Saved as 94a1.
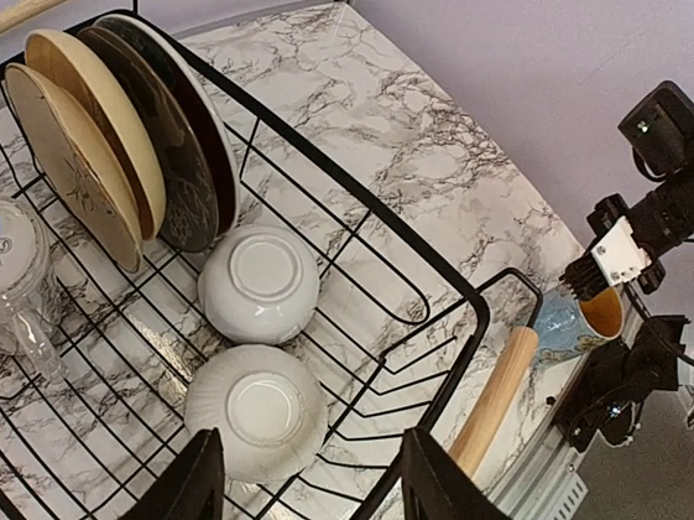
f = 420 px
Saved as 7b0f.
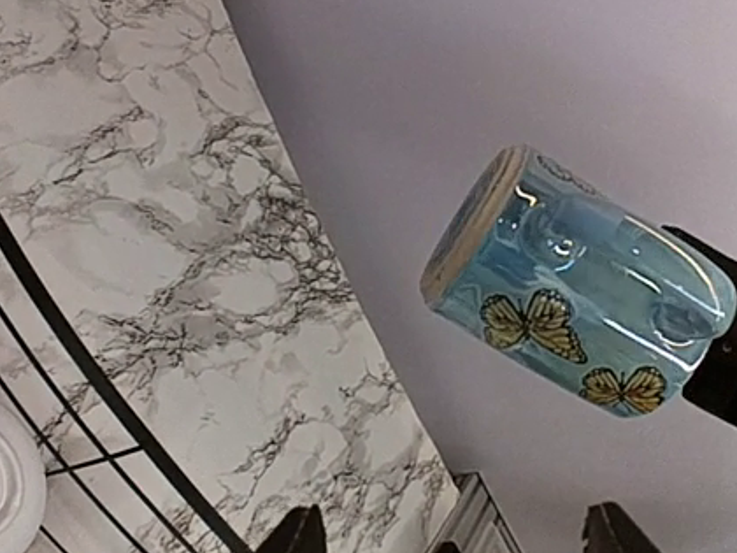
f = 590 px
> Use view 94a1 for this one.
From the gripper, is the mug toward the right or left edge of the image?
Right.
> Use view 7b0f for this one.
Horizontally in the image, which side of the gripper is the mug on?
Right.
